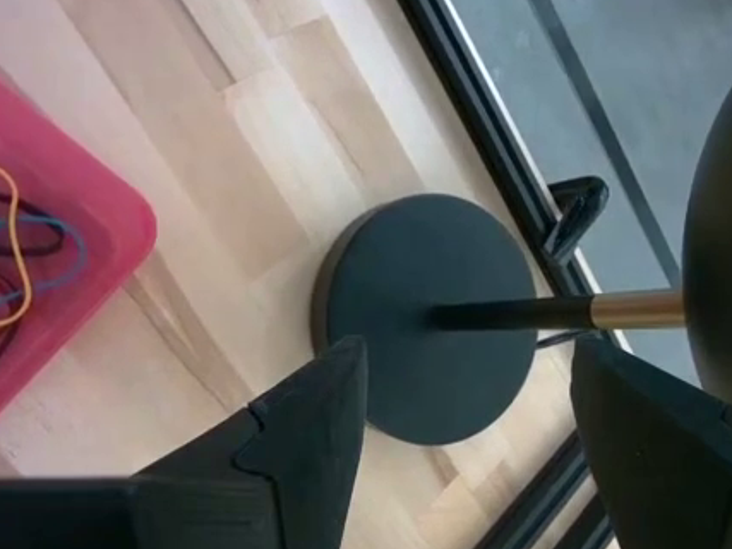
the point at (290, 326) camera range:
0.326 m.
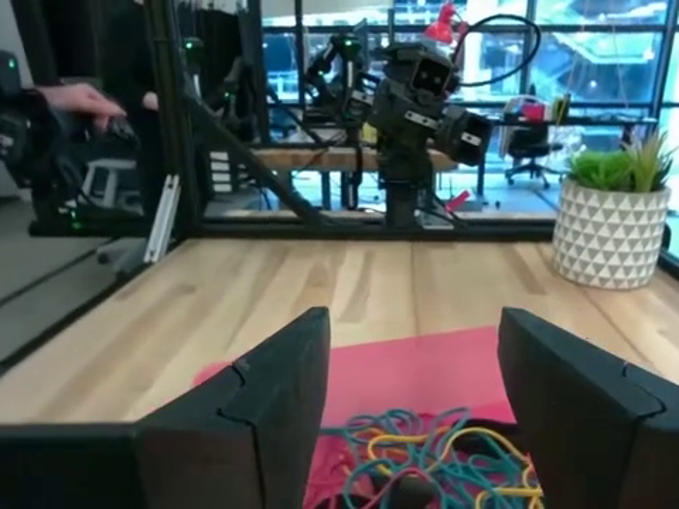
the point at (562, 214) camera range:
0.587 m.
